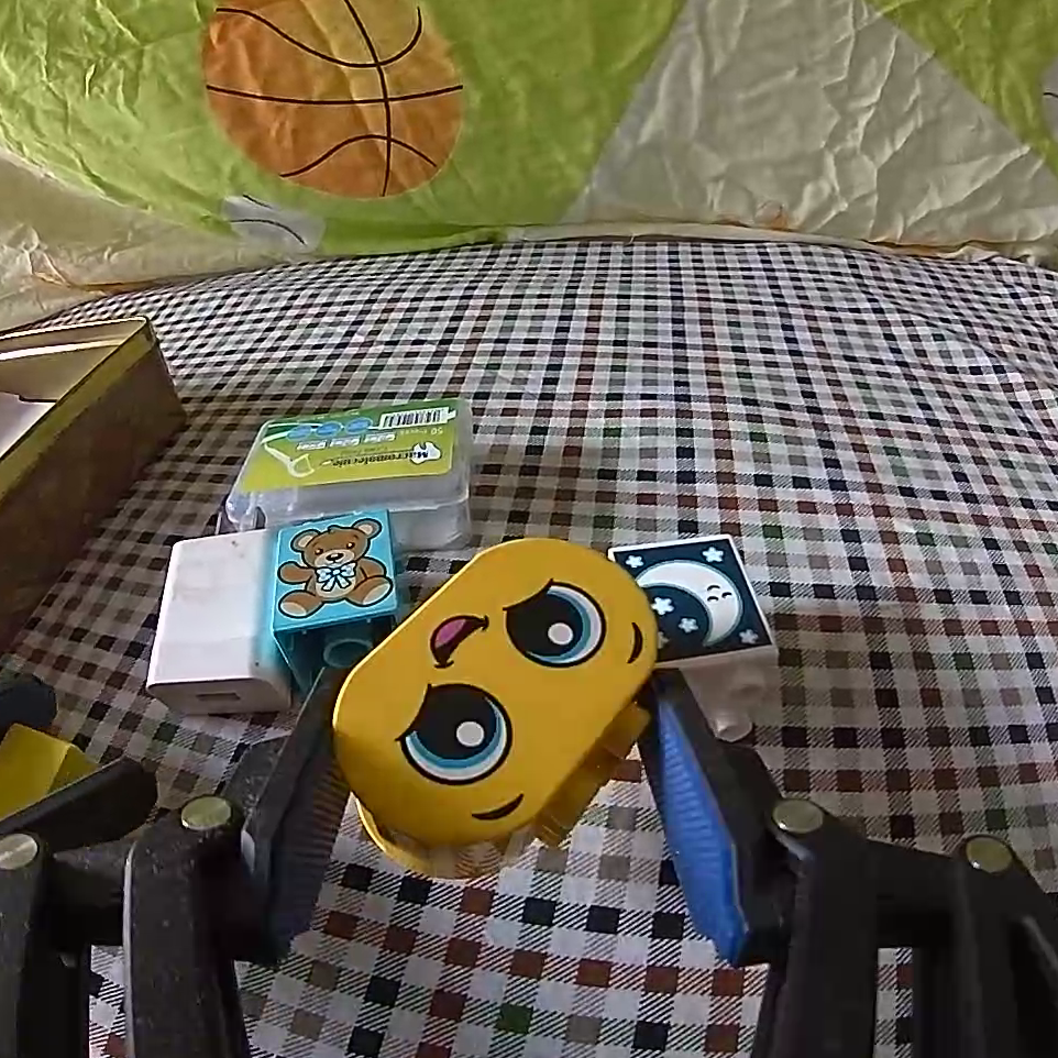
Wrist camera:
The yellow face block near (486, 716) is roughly 4.2cm across.
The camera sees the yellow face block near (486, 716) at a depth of 10.1cm.
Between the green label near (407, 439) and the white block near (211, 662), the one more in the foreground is the white block.
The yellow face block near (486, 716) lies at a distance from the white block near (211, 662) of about 8.8cm.
